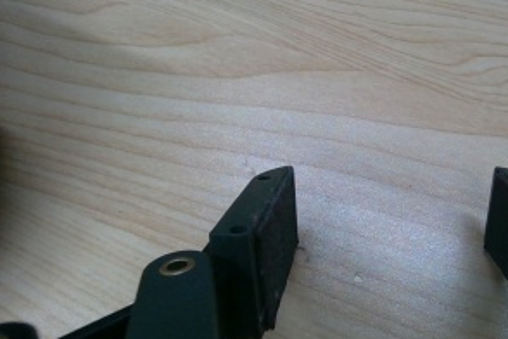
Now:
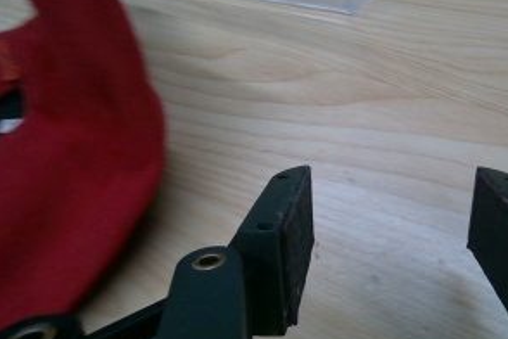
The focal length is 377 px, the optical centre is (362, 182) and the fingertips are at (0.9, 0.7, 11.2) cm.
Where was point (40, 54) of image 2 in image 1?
out of view
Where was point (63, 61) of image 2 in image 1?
out of view
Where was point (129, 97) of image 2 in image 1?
out of view
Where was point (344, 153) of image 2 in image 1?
[245, 138]
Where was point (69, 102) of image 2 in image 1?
out of view
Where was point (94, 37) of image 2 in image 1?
out of view
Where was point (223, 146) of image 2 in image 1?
[86, 128]
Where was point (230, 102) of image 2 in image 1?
[100, 71]
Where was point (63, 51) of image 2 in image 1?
out of view
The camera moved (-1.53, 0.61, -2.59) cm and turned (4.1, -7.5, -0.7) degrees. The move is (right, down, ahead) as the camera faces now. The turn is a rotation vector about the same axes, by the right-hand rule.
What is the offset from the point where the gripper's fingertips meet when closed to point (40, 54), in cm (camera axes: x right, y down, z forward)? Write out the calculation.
Match in image 1: out of view, so can't triangulate
Estimated depth ≈ 17.7 cm
Right of the camera ≈ -15.3 cm
Down from the camera ≈ -6.1 cm
Offset = (right, down, depth) − fingertips = (-15.3, -6.1, 17.7) − (0.9, 0.7, 11.2) = (-16.2, -6.8, 6.5) cm
Would the fingertips close on that exact spot? no
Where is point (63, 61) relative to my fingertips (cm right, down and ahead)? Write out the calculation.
Match in image 1: out of view, so can't triangulate
Estimated depth ≈ 16.3 cm
Right of the camera ≈ -13.1 cm
Down from the camera ≈ -5.3 cm
Offset = (right, down, depth) − fingertips = (-13.1, -5.3, 16.3) − (0.9, 0.7, 11.2) = (-14.0, -6.0, 5.1) cm
Would the fingertips close on that exact spot? no
